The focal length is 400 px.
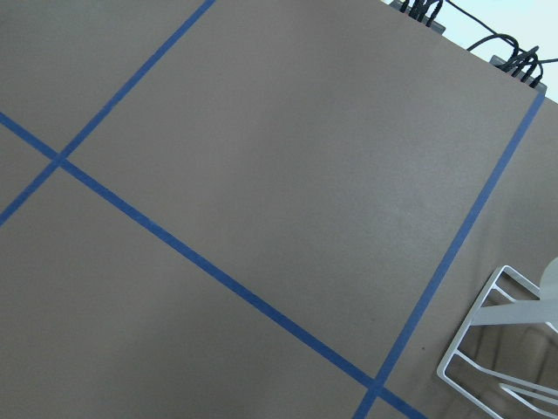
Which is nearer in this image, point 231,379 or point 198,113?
point 231,379

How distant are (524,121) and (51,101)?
1.783 feet

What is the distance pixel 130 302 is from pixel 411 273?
27.9cm

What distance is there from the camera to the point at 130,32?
0.481 m

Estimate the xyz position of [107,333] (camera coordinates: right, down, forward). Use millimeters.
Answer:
(-161, 117, 376)

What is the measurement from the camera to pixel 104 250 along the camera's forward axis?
0.400 m

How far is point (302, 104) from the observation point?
465mm

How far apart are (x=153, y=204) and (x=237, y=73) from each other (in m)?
0.182

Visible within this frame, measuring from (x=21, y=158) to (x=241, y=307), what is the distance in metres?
0.280

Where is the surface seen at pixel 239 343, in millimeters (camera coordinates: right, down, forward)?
(-38, 128, 381)

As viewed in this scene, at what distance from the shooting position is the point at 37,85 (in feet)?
1.479

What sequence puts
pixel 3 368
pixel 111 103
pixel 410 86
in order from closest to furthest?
pixel 3 368
pixel 111 103
pixel 410 86

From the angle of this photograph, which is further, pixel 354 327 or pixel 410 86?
pixel 410 86

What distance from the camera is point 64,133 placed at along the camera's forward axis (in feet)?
1.428

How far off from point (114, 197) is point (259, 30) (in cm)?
26.4

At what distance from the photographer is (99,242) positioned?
1.318ft

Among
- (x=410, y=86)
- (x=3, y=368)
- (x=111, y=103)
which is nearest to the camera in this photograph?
(x=3, y=368)

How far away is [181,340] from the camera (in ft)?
1.240

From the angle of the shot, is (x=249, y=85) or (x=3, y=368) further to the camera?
(x=249, y=85)

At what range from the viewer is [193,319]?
38.5cm

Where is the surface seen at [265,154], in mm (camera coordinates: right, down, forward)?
(-16, -58, 443)

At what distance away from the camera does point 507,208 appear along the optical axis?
17.35 inches

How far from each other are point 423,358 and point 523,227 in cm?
18.3
